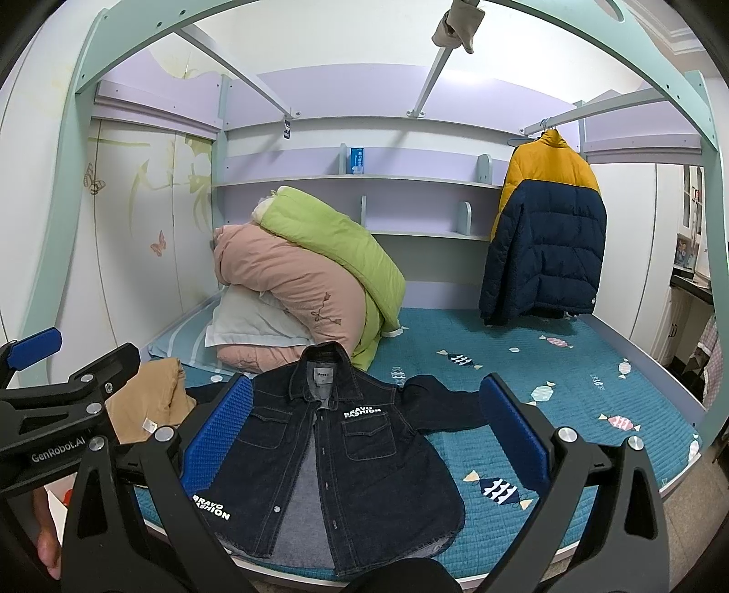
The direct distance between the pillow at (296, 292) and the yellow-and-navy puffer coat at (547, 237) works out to 91.8 centimeters.
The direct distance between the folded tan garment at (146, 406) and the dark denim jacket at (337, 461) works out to 44.3 centimeters.
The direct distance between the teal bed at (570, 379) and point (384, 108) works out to 132.4 centimeters.
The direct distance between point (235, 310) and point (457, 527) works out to 81.3 centimeters.
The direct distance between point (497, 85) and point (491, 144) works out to 31.7 centimeters.
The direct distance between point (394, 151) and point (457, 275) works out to 63.8 centimeters.
